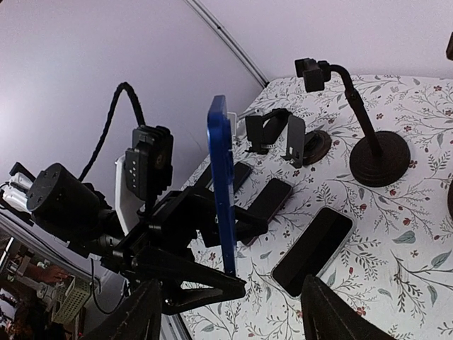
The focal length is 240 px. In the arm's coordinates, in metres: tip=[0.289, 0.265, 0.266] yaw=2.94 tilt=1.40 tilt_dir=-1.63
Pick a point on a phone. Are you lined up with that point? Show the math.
Phone: pixel (318, 246)
Where the gripper would land if lowered vertically: (362, 335)
Offset right in the picture ≈ -0.023 m
Offset up in the picture ≈ 0.151 m
Picture right, in the arm's axes = (cos(yaw), sin(yaw)) = (cos(2.94), sin(2.94)) = (-0.980, 0.200)
Picture up, in the arm's axes = (-sin(yaw), cos(yaw)) = (-0.200, -0.980)
Move = offset right × picture right + offset up × picture up = -0.023 × (-0.980, 0.200) + 0.151 × (-0.200, -0.980) = (-0.008, -0.153) m
Target = tip + move = (0.289, 0.265) + (-0.008, -0.153) = (0.281, 0.112) m
Length of the move = √((-0.008)² + (-0.153)²) = 0.153 m
Lined up (within 0.02 m)? 0.153 ≥ 0.02, so no
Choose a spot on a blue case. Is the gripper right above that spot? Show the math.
Blue case: pixel (219, 130)
Where the gripper would land if lowered vertically: (362, 335)
Offset right in the picture ≈ 0.024 m, after correcting for the viewing angle (in raw pixels, the point is left of the landing spot)
Offset up in the picture ≈ 0.060 m
Picture right, in the arm's axes = (cos(yaw), sin(yaw)) = (cos(2.94), sin(2.94)) = (-0.980, 0.200)
Picture up, in the arm's axes = (-sin(yaw), cos(yaw)) = (-0.200, -0.980)
Move = offset right × picture right + offset up × picture up = 0.024 × (-0.980, 0.200) + 0.060 × (-0.200, -0.980) = (-0.036, -0.054) m
Target = tip + move = (0.289, 0.265) + (-0.036, -0.054) = (0.253, 0.211) m
Length of the move = √((-0.036)² + (-0.054)²) = 0.065 m
Lined up (within 0.02 m)? 0.065 ≥ 0.02, so no
